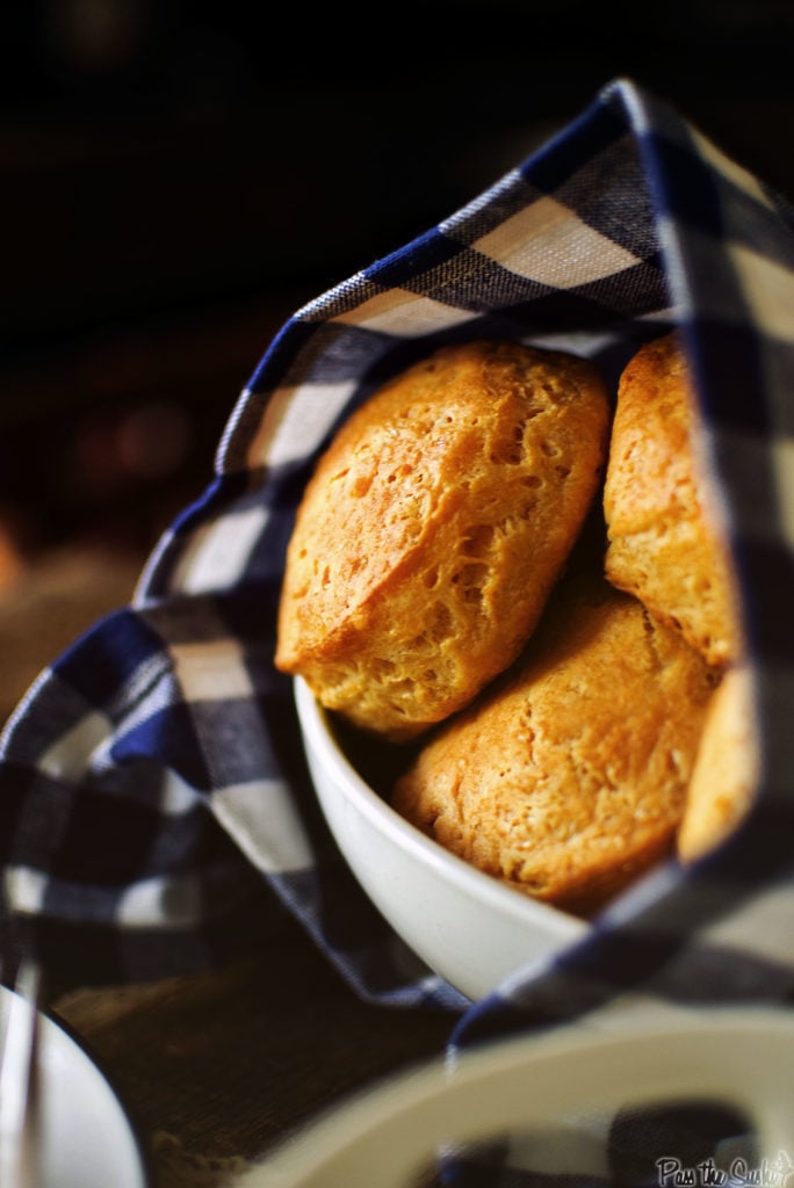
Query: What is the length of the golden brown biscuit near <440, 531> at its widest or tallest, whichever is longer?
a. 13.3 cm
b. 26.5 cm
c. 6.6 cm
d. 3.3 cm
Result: c.
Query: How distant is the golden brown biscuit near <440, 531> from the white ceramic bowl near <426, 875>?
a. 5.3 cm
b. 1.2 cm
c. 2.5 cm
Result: a.
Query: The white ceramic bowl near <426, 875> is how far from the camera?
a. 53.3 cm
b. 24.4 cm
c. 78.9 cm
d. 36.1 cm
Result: b.
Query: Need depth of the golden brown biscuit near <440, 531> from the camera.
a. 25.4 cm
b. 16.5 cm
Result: a.
